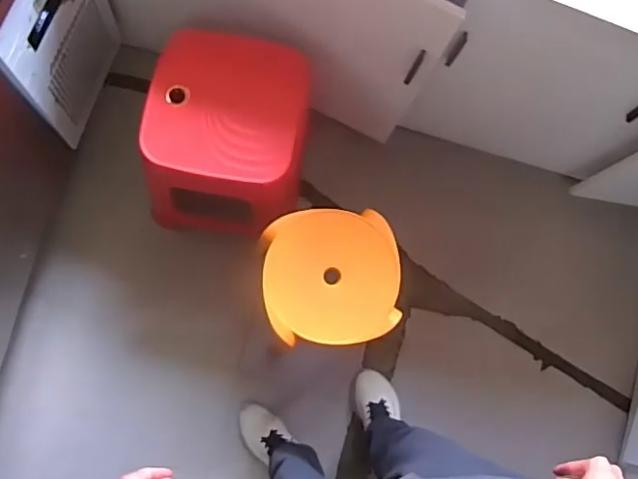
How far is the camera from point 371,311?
1.102 m

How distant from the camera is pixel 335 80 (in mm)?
1354

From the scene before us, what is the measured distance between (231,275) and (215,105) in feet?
1.717

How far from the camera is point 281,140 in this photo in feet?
3.572

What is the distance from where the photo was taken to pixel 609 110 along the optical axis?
3.876ft

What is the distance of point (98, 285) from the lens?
57.74 inches

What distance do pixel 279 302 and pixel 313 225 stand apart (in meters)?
0.156

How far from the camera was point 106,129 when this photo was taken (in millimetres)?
1421

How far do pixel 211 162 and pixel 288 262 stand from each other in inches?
8.93

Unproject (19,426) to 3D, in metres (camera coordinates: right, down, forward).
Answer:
(-0.759, 0.521, 1.353)

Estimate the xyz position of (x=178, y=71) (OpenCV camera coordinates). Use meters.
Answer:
(-0.276, -0.317, 1.100)

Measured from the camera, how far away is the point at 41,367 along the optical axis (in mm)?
1391

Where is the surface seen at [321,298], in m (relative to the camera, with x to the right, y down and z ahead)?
(0.003, 0.110, 1.102)

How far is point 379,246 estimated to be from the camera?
3.649ft

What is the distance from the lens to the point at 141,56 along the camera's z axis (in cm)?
161.1
